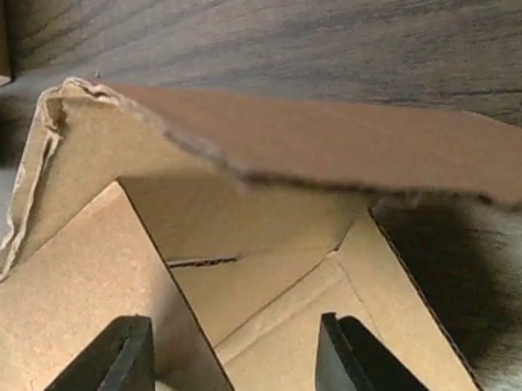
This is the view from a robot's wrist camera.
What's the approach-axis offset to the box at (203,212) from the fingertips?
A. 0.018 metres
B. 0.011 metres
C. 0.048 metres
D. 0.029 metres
D
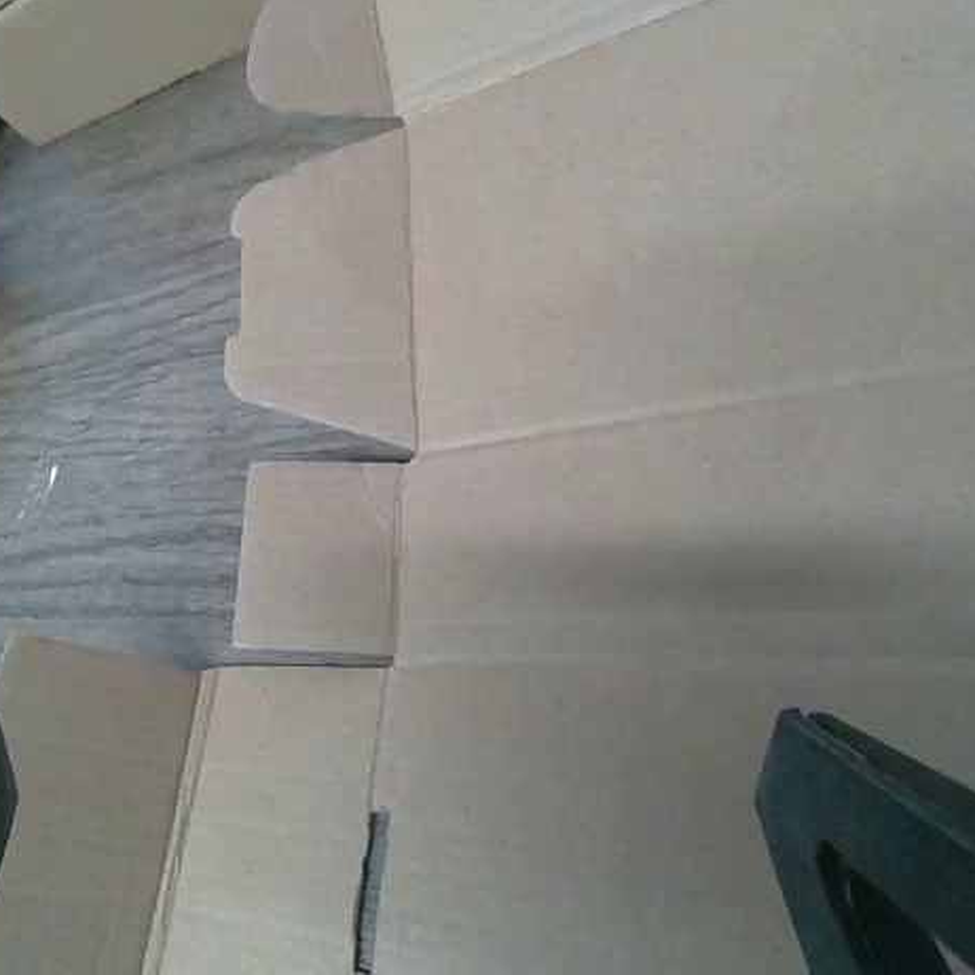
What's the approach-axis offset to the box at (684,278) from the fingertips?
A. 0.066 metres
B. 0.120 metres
B
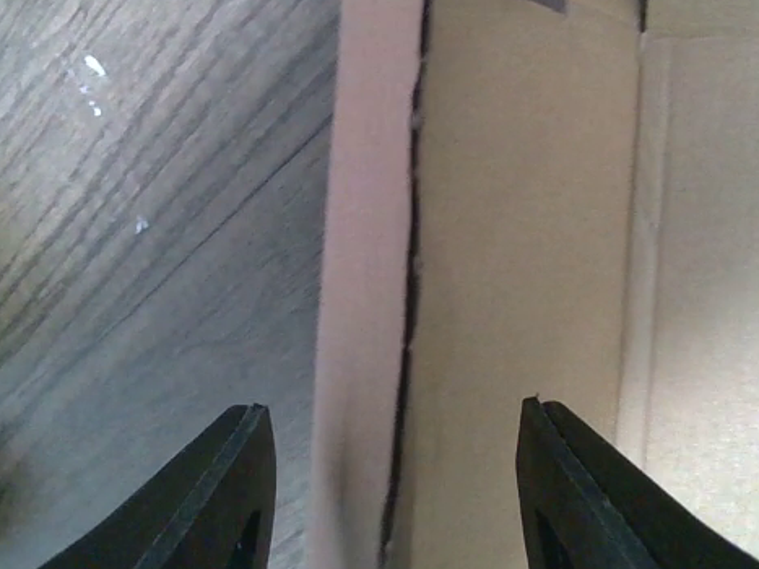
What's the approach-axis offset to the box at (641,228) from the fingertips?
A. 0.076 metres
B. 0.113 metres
A
